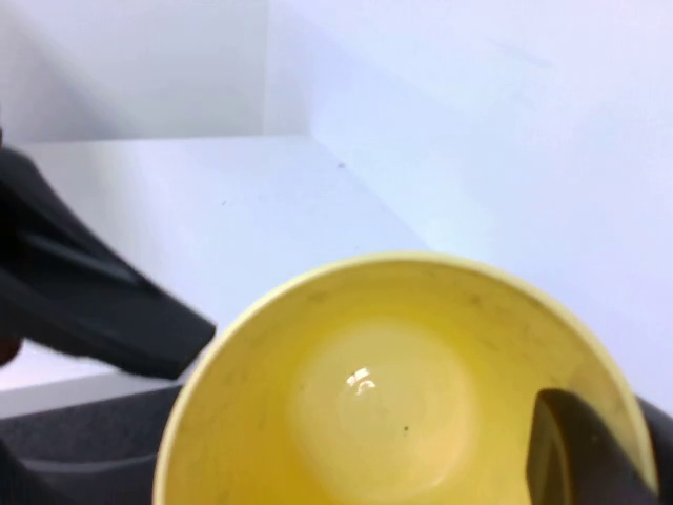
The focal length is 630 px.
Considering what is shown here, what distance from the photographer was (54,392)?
1.875 ft

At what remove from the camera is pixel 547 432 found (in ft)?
0.344

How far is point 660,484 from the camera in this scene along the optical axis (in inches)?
3.59

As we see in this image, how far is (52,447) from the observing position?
1495 millimetres

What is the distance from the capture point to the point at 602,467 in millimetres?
86

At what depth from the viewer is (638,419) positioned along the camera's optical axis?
9.8 cm

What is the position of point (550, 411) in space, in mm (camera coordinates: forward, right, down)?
(105, 36, 25)

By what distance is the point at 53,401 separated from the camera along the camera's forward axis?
1.894ft

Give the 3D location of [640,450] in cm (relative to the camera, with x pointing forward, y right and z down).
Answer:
(9.4, 4.6, 2.8)

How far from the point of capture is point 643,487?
3.21 inches

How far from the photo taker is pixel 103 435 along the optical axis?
155.5cm
